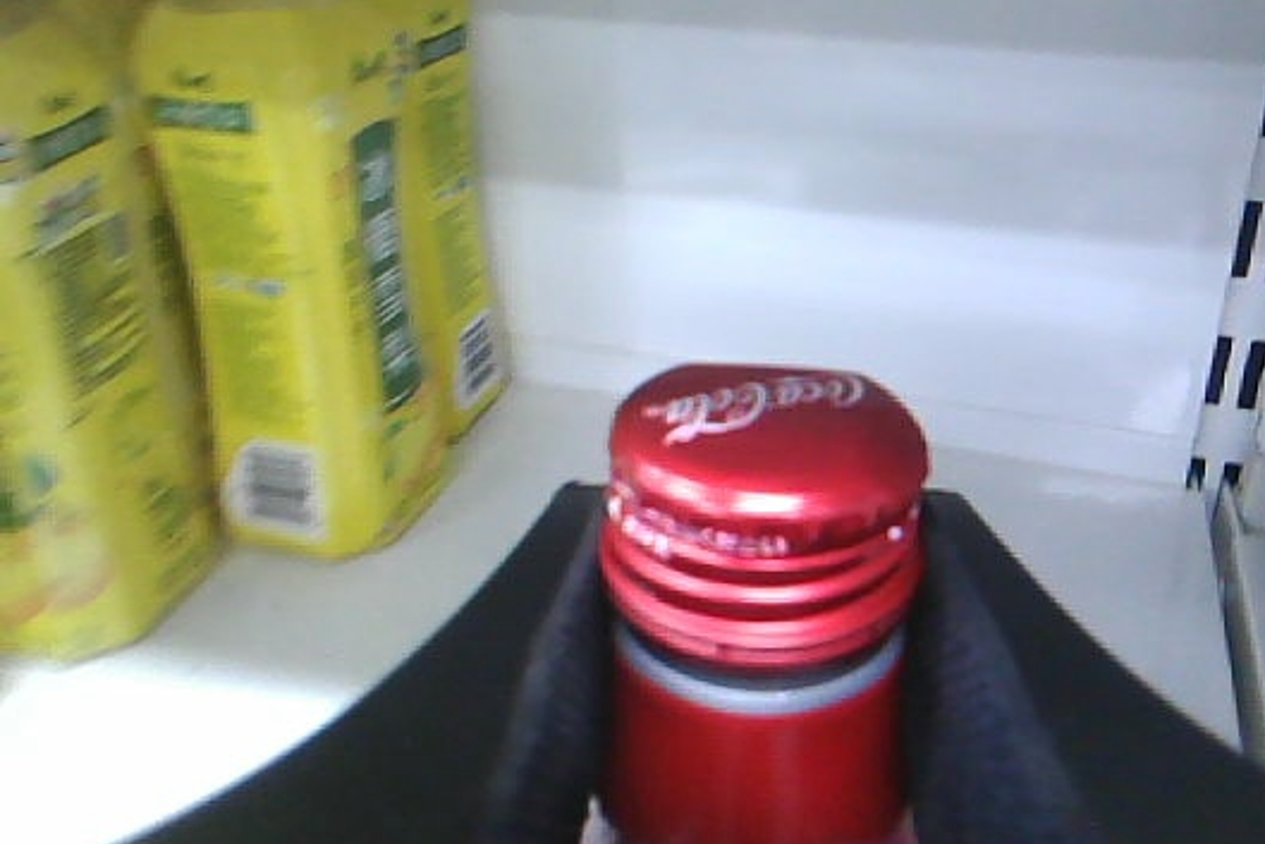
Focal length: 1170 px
(1) Figure out the length of the yellow label seen at x=269, y=101. (in cm) Answer in JSON.
Solution: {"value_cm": 16.9}
